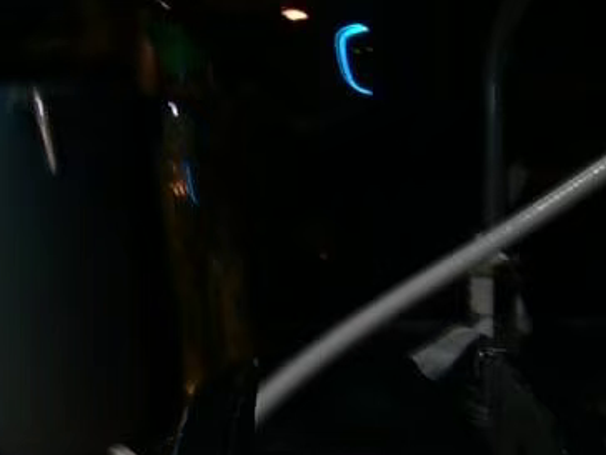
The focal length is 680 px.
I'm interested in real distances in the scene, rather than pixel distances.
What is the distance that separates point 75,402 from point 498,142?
0.32 metres

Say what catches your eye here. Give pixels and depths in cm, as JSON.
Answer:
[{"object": "hose", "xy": [486, 244], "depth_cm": 33.2}]

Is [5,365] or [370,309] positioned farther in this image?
[5,365]

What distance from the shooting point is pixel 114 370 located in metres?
0.45

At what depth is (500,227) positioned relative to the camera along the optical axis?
331 mm

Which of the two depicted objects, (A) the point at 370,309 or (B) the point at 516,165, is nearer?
(A) the point at 370,309

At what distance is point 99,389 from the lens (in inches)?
17.35

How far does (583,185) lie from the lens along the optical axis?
1.048 feet

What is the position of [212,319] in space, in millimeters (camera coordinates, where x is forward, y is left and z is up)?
(444, 60, -61)

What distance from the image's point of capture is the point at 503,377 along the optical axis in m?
0.10

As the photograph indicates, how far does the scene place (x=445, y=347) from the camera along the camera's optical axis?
0.42 metres

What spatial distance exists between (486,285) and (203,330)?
187 millimetres

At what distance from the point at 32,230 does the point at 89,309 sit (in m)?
0.06

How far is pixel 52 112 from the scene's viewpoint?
404 mm

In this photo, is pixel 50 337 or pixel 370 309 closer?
pixel 370 309

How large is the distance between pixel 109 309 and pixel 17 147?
0.12m

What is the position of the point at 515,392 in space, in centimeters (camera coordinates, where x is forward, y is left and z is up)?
(9.4, -3.1, -2.4)

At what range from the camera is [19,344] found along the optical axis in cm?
41.9
